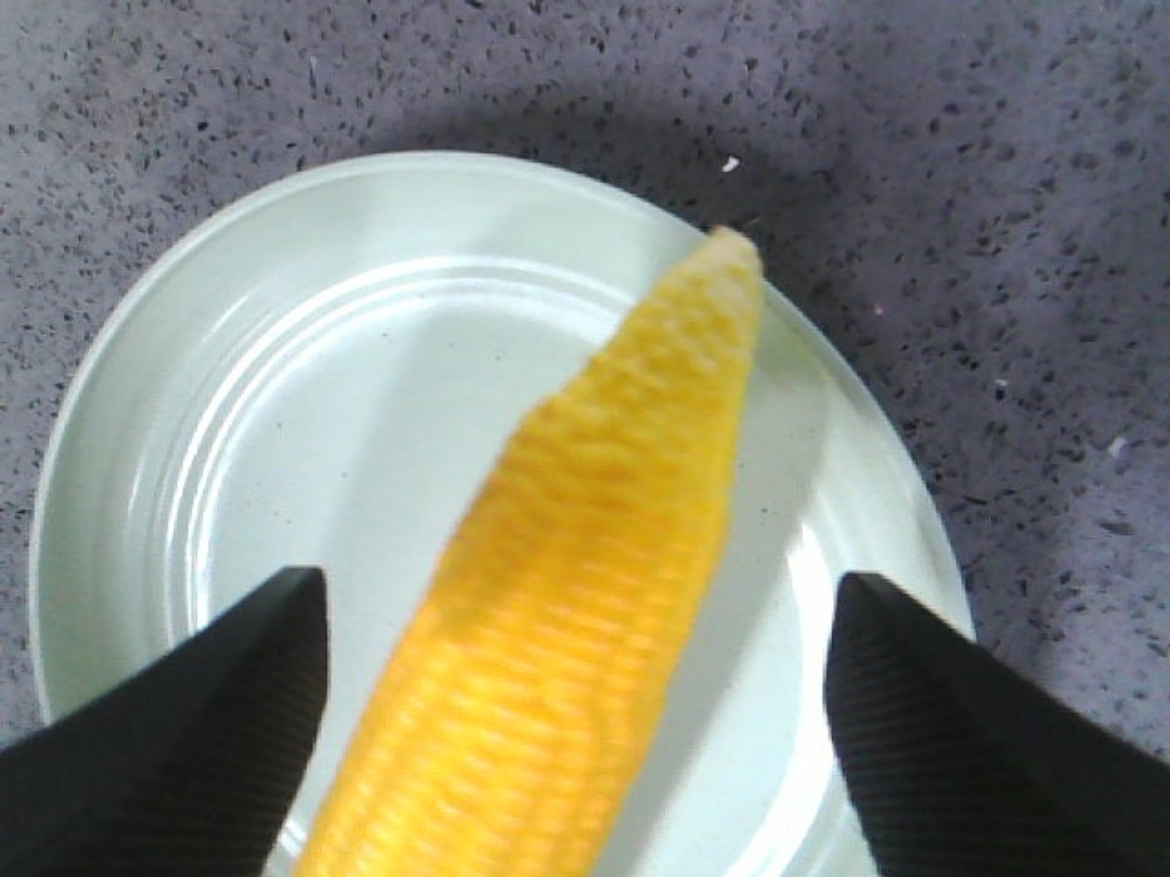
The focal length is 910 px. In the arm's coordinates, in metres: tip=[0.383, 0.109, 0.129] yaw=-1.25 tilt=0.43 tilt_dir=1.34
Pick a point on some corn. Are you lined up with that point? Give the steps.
Corn: pixel (505, 731)
Going straight down, the gripper lands at: (601, 619)
Gap right in the picture ≈ -0.012 m
Gap up in the picture ≈ -0.017 m
Picture right, in the arm's axes = (cos(yaw), sin(yaw)) = (cos(-1.25), sin(-1.25)) = (0.315, -0.949)
Picture up, in the arm's axes = (-sin(yaw), cos(yaw)) = (0.949, 0.315)
Move = gap right * picture right + gap up * picture up = -0.012 * (0.315, -0.949) + (-0.017) * (0.949, 0.315) = (-0.020, 0.006) m
Target = tip + move = (0.383, 0.109) + (-0.020, 0.006) = (0.363, 0.115) m
Length of the move = sqrt((-0.020)^2 + 0.006^2) = 0.021 m
Lined up (within 0.02 m)? 0.021 >= 0.02, so no
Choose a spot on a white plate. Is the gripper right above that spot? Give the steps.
White plate: pixel (302, 393)
Going straight down, the gripper lands at: (601, 619)
Gap right in the picture ≈ -0.084 m
Gap up in the picture ≈ 0.021 m
Picture right, in the arm's axes = (cos(yaw), sin(yaw)) = (cos(-1.25), sin(-1.25)) = (0.315, -0.949)
Picture up, in the arm's axes = (-sin(yaw), cos(yaw)) = (0.949, 0.315)
Move = gap right * picture right + gap up * picture up = -0.084 * (0.315, -0.949) + 0.021 * (0.949, 0.315) = (-0.007, 0.086) m
Target = tip + move = (0.383, 0.109) + (-0.007, 0.086) = (0.376, 0.195) m
Length of the move = sqrt((-0.007)^2 + 0.086^2) = 0.086 m
Lined up (within 0.02 m)? 0.086 >= 0.02, so no
